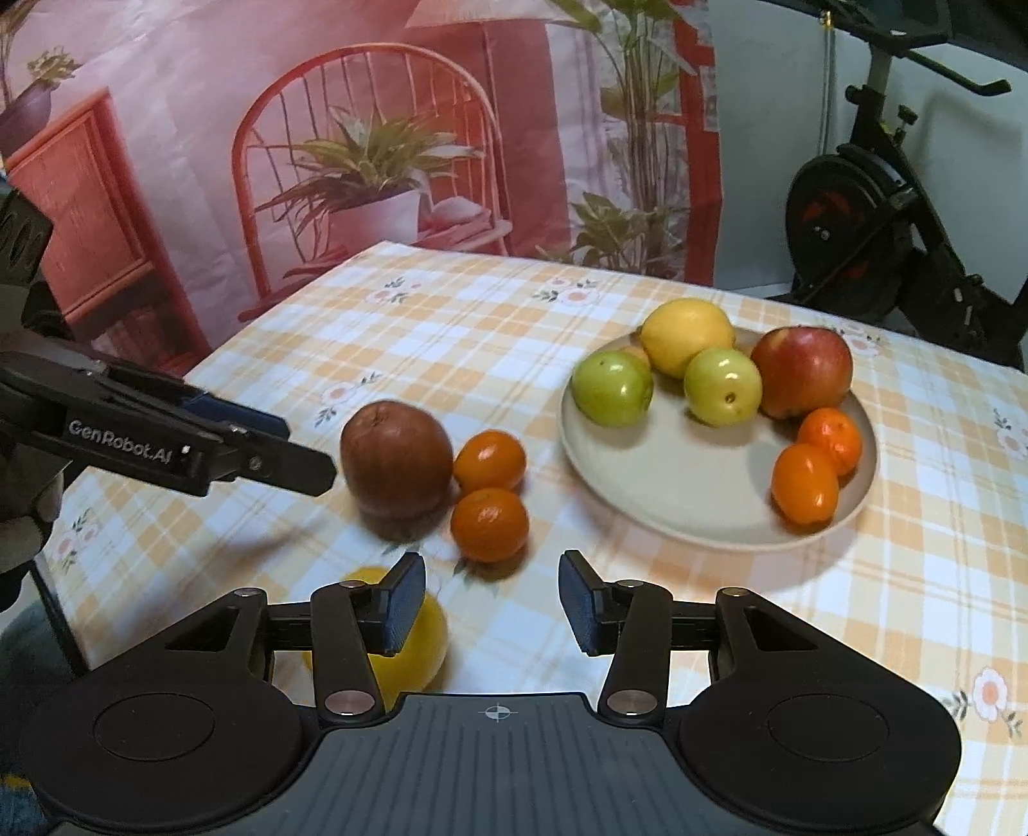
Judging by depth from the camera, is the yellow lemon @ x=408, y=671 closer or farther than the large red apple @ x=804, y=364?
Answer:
closer
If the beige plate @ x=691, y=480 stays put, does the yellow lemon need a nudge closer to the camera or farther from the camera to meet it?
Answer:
farther
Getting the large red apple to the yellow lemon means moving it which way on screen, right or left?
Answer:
left
